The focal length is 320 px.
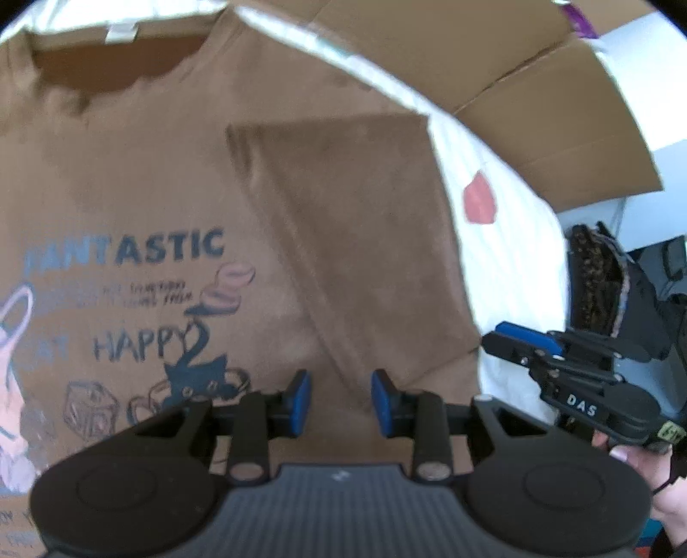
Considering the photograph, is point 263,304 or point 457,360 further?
point 457,360

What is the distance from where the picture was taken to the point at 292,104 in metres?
0.18

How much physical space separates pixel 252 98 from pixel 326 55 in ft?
0.35

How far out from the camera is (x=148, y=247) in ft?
0.41

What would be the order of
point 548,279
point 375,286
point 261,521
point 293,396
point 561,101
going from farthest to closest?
point 548,279 > point 561,101 > point 375,286 > point 293,396 > point 261,521

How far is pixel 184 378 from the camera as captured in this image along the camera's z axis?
0.13 meters

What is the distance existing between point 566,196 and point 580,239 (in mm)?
71

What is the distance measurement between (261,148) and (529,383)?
12.11 inches

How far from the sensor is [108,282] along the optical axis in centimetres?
11.3

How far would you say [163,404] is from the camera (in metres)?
0.12

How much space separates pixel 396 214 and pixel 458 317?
0.280 feet

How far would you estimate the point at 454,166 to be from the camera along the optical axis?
0.881 feet

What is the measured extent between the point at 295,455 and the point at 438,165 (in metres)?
0.24

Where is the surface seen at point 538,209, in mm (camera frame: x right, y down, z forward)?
(248, -117, 329)

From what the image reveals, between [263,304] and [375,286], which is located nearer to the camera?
[263,304]

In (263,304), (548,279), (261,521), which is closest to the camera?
(261,521)

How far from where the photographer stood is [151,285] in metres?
0.12

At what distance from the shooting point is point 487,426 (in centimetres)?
7.6

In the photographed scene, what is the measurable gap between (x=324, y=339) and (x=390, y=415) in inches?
2.83

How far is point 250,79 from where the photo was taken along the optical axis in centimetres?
16.6

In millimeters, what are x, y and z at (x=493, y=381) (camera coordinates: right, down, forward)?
(130, 68, 242)

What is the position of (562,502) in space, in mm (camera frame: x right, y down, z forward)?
(43, 39, 41)

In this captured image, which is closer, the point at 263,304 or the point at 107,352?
the point at 107,352
